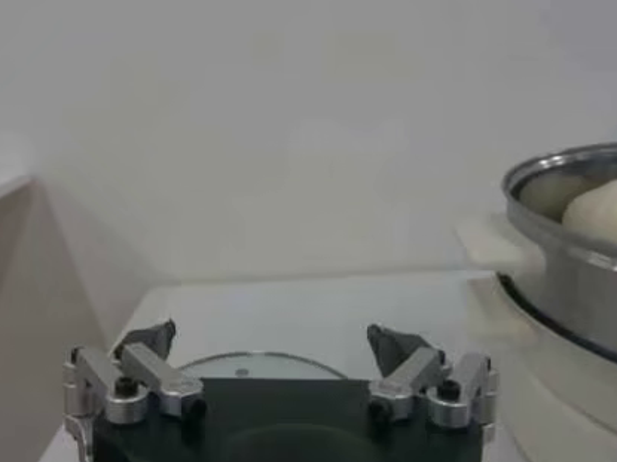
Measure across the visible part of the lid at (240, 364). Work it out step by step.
Physical span ≈ 16.3 cm
Edges: (186, 364), (326, 366)
Apparent span = √((326 − 186)² + (366 − 364)²) = 140 px
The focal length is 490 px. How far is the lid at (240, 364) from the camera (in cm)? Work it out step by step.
Distance from the camera = focal length × physical span ÷ apparent span = 490 × 16.3 ÷ 140 = 57.0 cm
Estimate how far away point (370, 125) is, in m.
0.676
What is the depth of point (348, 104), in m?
0.671
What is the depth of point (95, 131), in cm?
73.4
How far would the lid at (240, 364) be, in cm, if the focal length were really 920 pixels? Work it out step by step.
Distance from the camera = focal length × physical span ÷ apparent span = 920 × 16.3 ÷ 140 = 107.1 cm
